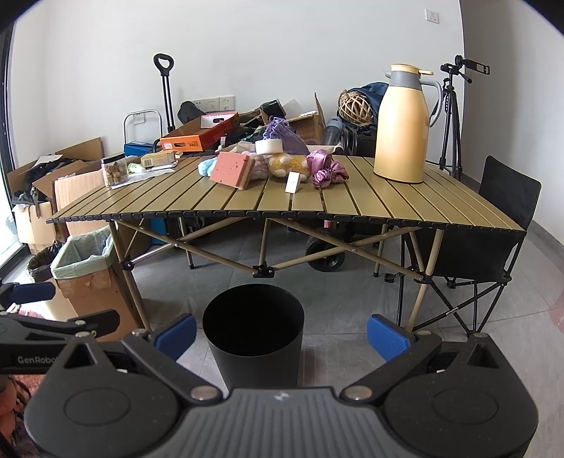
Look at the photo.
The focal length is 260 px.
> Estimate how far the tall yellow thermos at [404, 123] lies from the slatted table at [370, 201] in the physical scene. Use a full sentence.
The distance from the slatted table at [370, 201] to the tall yellow thermos at [404, 123] is 10.0 inches.
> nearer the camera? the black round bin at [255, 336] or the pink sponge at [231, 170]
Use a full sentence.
The black round bin at [255, 336] and the pink sponge at [231, 170] differ in depth, and the closer of them is the pink sponge.
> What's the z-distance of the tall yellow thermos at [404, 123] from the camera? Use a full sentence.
Measured from the camera, the tall yellow thermos at [404, 123] is 20.9 inches away.
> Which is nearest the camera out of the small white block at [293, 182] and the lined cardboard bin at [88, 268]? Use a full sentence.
When the small white block at [293, 182] and the lined cardboard bin at [88, 268] are compared by distance to the camera, the closer is the small white block.
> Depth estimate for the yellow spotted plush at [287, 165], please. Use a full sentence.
The camera is separated from the yellow spotted plush at [287, 165] by 21.8 inches.
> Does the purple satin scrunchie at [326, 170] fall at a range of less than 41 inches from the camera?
Yes
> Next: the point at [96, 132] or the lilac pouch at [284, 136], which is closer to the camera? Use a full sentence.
Between the point at [96, 132] and the lilac pouch at [284, 136], the one more in the foreground is the lilac pouch at [284, 136].
